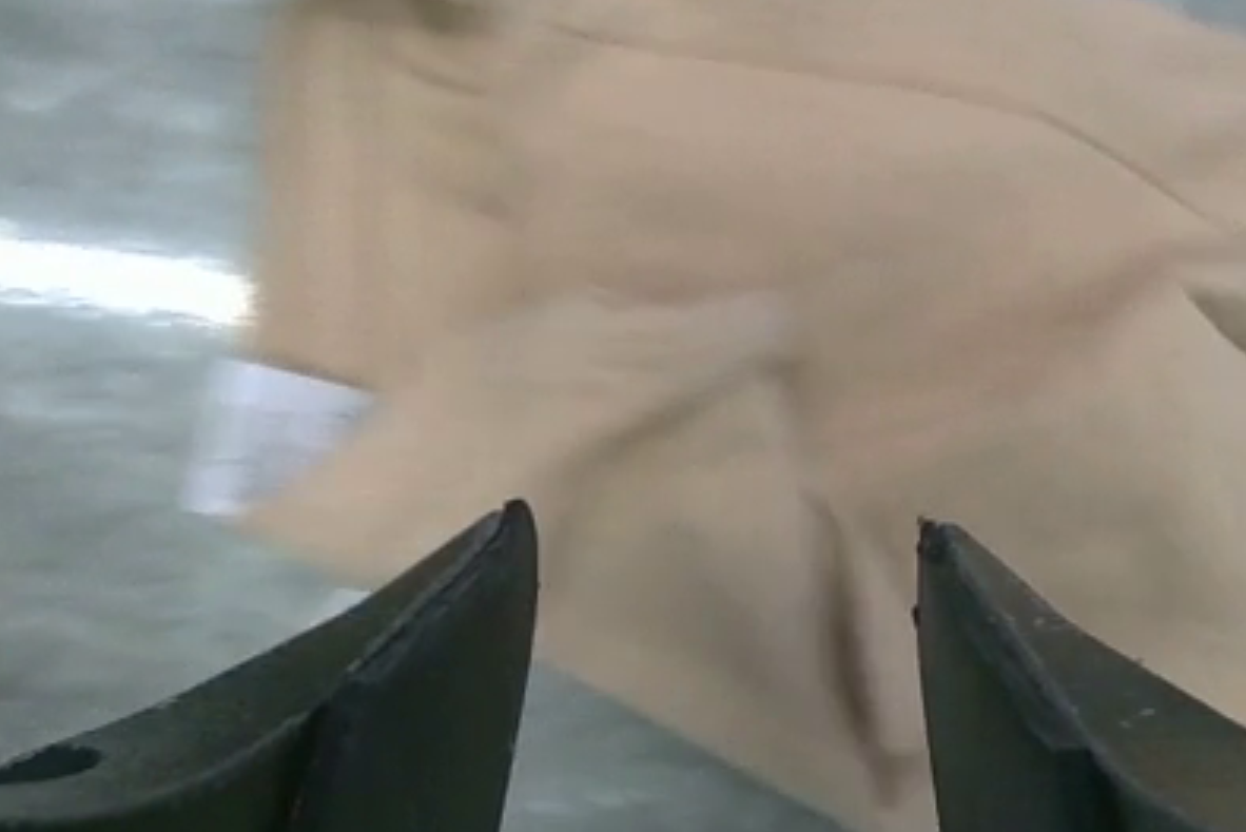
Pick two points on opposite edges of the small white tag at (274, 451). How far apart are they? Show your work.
Real size: about 2.6 cm
Endpoints: (263, 497), (294, 374)
Apparent size = sqrt((294 - 263)^2 + (497 - 374)^2) = 127 px
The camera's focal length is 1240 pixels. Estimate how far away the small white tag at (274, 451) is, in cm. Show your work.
Distance = focal length * real size / apparent size = 1240 * 2.6 / 127 = 25.4 cm
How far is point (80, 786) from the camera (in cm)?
6.7
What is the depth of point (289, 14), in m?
0.263
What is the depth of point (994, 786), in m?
0.098
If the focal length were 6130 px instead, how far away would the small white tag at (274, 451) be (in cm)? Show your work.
Distance = focal length * real size / apparent size = 6130 * 2.6 / 127 = 125.5 cm
